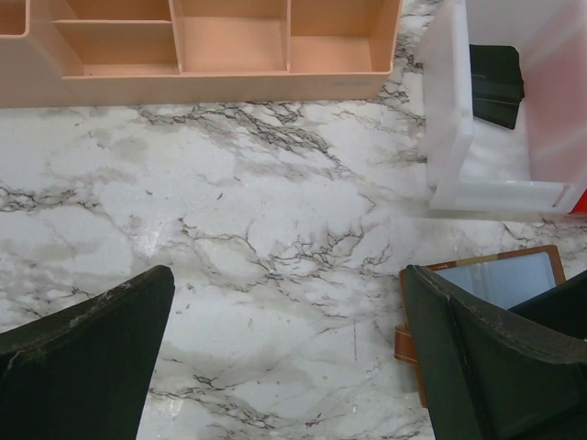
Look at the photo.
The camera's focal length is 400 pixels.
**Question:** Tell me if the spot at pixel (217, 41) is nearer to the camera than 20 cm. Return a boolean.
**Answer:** False

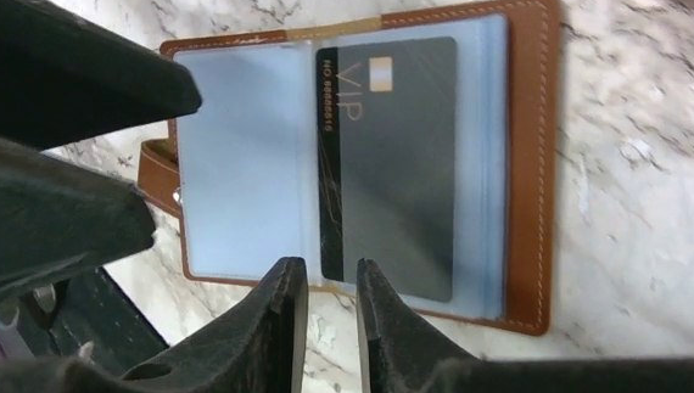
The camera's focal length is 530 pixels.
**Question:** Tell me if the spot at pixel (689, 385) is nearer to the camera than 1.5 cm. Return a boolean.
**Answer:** False

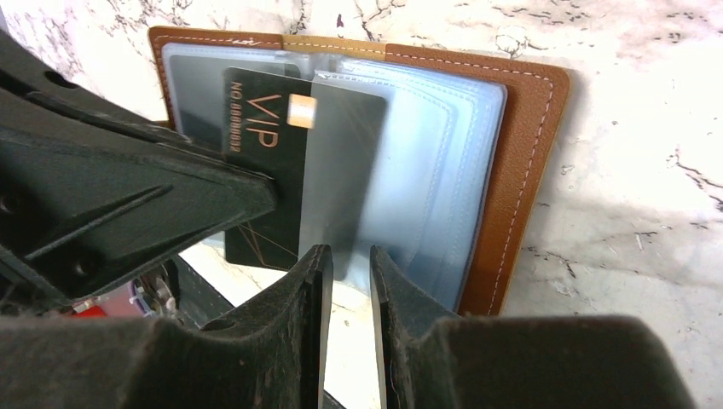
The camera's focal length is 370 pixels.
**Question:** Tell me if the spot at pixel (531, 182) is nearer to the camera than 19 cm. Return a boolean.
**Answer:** True

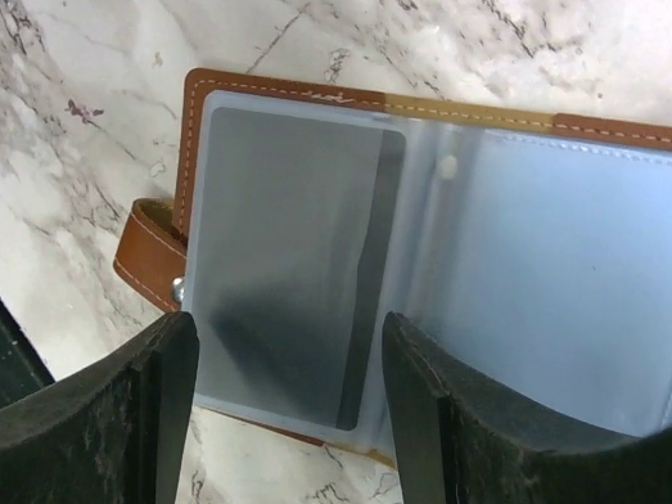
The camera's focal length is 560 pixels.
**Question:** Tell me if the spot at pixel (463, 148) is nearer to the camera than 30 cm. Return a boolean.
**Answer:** True

